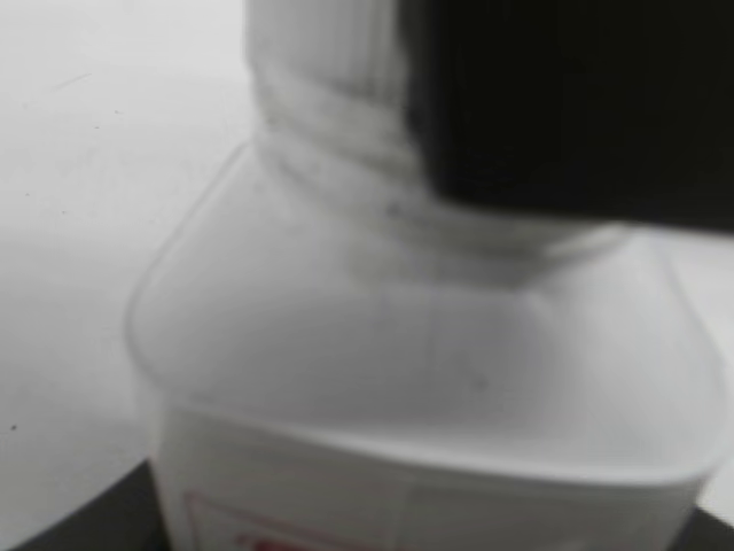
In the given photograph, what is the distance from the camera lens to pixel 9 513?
170 mm

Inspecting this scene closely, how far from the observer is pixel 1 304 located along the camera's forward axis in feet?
0.688

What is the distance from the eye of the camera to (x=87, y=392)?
7.66 inches

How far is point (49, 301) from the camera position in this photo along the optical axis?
0.215 meters
